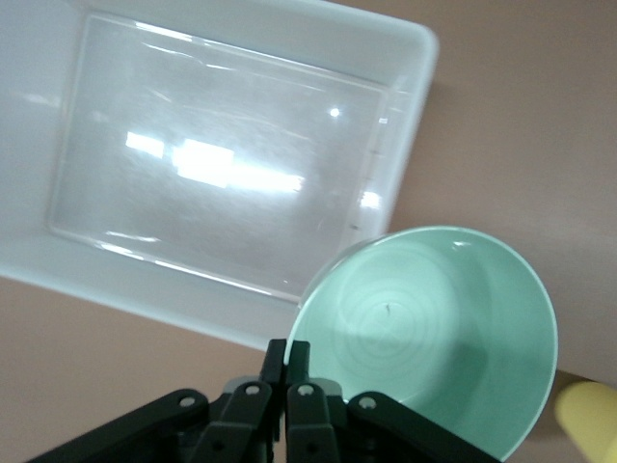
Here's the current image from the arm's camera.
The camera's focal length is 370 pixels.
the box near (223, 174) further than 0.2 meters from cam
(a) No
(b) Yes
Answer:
b
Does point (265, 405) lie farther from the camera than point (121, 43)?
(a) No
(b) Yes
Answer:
a
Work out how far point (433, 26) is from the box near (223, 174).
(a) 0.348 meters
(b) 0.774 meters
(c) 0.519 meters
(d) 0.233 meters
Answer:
d
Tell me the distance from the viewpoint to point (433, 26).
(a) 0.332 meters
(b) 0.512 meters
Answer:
a
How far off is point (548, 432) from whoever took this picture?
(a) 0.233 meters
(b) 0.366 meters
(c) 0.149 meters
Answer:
b
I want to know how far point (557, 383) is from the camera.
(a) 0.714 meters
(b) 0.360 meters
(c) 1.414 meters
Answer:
b
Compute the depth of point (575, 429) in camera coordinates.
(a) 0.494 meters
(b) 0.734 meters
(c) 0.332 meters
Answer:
c
